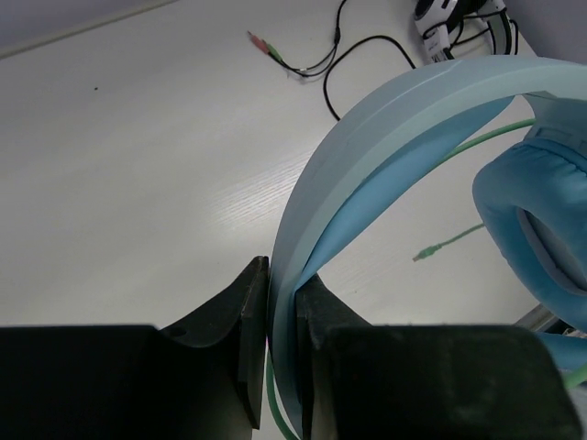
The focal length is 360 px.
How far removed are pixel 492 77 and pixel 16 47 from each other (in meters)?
0.642

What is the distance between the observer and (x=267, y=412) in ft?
1.475

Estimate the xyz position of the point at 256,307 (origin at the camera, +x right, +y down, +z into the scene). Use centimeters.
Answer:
(-1.1, 2.3, 10.0)

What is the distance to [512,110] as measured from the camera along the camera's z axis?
61.7 centimetres

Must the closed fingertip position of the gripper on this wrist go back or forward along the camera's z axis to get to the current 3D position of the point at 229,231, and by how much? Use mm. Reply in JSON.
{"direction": "forward", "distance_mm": 342}

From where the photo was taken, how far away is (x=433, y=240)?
538 mm

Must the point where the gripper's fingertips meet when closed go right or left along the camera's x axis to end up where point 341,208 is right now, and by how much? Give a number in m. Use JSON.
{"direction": "right", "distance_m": 0.019}

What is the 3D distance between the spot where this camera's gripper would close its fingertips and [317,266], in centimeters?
4.1

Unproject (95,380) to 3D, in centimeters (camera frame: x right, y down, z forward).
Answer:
(-1.8, 1.4, 3.1)

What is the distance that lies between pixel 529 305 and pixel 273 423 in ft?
1.361

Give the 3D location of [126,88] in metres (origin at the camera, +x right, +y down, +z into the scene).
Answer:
(-0.246, -0.198, 0.515)

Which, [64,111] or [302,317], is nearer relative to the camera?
[302,317]

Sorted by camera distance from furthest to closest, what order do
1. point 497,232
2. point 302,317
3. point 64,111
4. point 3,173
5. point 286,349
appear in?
point 64,111, point 3,173, point 497,232, point 286,349, point 302,317

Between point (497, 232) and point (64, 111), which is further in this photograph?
point (64, 111)

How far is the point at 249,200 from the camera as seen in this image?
506 mm

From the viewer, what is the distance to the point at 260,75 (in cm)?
55.4

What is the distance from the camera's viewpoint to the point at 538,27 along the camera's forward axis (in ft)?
2.135

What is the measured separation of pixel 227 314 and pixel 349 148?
5.7cm

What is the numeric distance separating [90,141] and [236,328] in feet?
1.676

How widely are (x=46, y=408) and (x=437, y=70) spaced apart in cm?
12.0

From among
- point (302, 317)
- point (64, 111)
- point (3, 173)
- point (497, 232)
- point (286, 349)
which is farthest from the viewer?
point (64, 111)

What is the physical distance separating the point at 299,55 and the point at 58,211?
41.9 cm

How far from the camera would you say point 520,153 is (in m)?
0.152

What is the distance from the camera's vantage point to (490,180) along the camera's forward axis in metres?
0.168

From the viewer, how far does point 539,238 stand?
16.6 cm

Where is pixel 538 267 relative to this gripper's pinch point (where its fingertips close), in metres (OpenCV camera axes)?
(0.123, 0.004, 0.022)

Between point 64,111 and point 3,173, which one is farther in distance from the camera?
point 64,111
